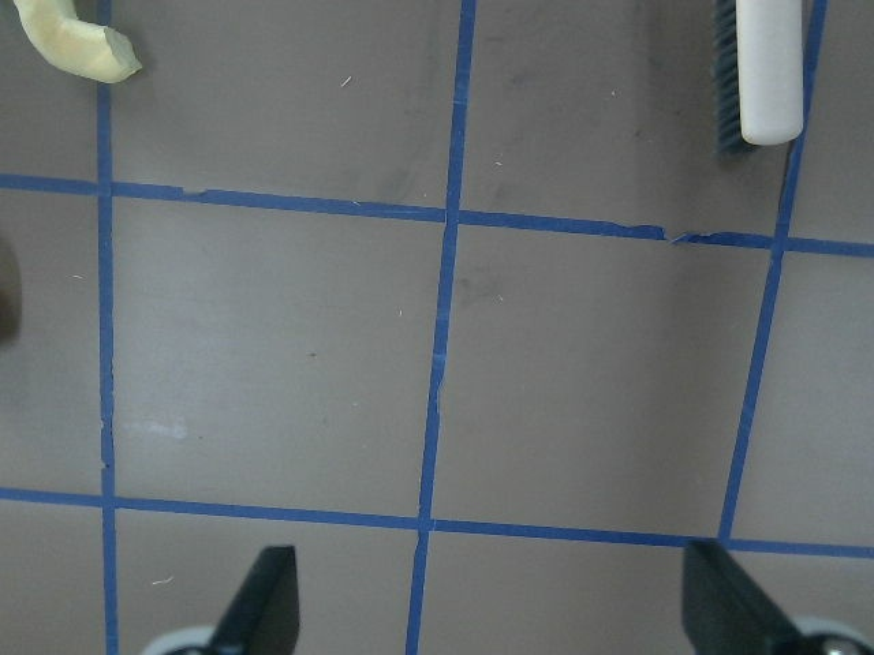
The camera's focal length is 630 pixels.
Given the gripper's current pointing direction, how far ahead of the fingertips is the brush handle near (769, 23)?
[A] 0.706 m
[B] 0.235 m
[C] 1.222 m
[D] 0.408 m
B
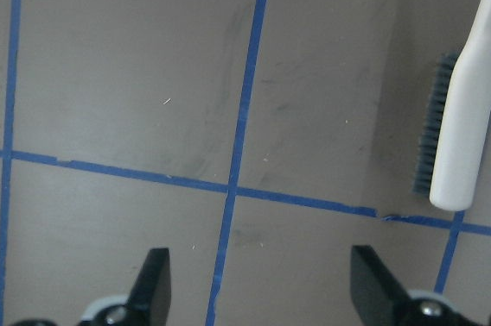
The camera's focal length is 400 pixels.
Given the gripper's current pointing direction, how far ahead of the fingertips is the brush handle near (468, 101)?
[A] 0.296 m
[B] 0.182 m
B
